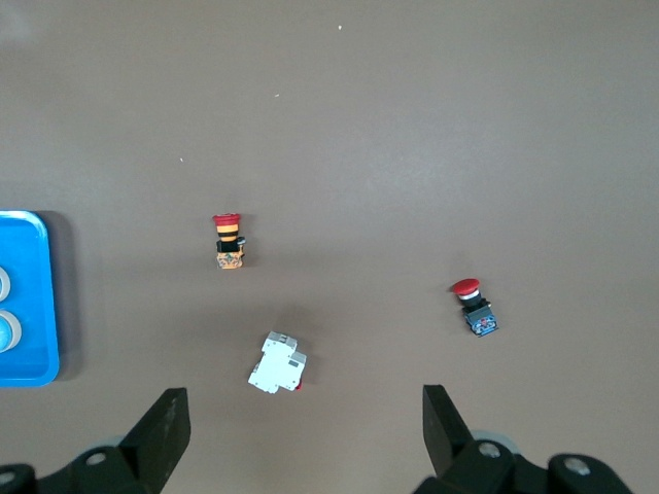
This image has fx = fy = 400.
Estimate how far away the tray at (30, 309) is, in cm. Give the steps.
Physical size ≈ 26.5 cm
Opposite edges: (30, 212), (30, 387)
Apparent size = 387 - 212 = 175 px
Distance from the camera = focal length * physical size / apparent size = 400 * 26.5 / 175 = 60.6 cm
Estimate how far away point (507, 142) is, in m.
0.560
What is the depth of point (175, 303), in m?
0.602
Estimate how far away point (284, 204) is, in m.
0.581
